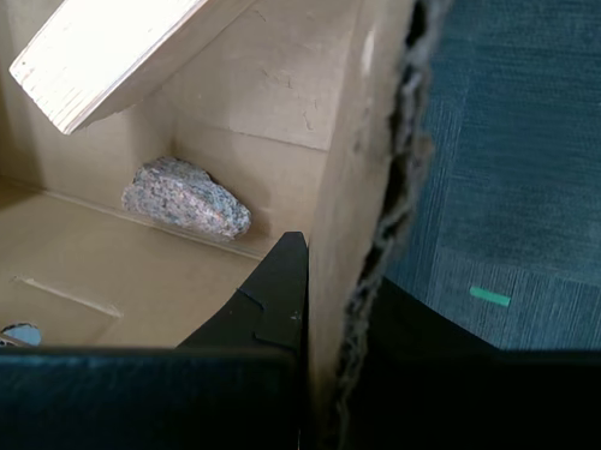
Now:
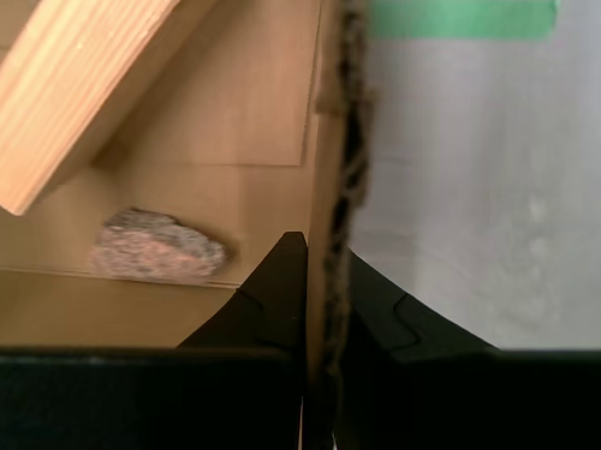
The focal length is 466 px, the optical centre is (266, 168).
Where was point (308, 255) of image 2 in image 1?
on the gripper
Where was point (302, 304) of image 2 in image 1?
on the gripper
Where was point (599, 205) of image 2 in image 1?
out of view
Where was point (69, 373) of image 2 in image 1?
on the gripper
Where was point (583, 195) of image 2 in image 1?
out of view
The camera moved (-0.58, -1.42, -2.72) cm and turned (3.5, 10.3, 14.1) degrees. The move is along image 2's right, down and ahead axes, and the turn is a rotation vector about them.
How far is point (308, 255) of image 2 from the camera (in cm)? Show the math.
In image 1: it moves with the camera, so can't triangulate
Depth ≈ 9.1 cm
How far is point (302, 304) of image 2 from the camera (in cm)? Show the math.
In image 1: it moves with the camera, so can't triangulate
Depth ≈ 7.1 cm
